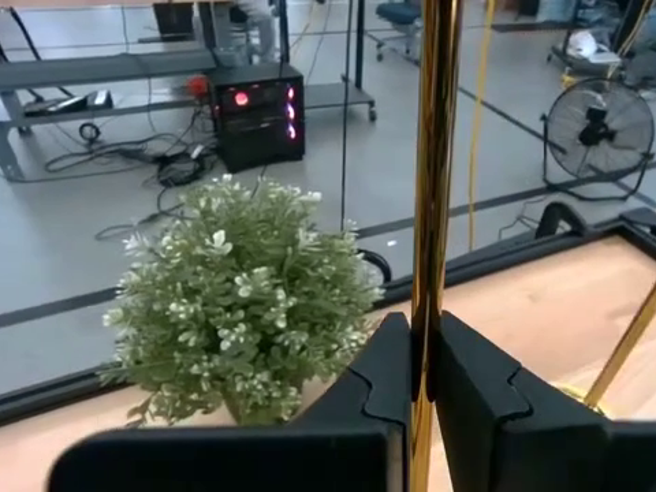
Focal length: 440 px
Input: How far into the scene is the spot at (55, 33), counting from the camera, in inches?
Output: 133.9 inches
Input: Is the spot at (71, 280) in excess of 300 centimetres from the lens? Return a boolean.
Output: false
